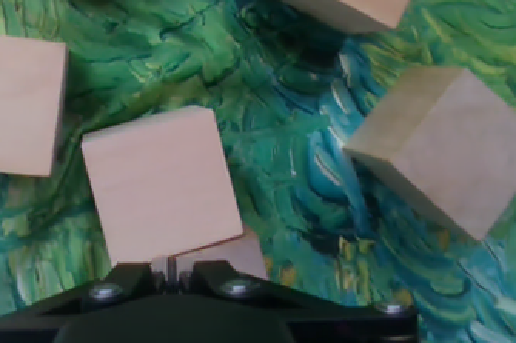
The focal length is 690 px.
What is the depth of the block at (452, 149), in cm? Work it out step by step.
Physical size: about 7.7 cm
Opposite edges: (387, 94), (511, 198)
Apparent size = sqrt((511 - 387)^2 + (198 - 94)^2) = 162 px
Distance = focal length * physical size / apparent size = 690 * 7.7 / 162 = 32.8 cm
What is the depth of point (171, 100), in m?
0.357
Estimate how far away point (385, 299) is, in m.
0.379
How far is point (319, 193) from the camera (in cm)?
37.4
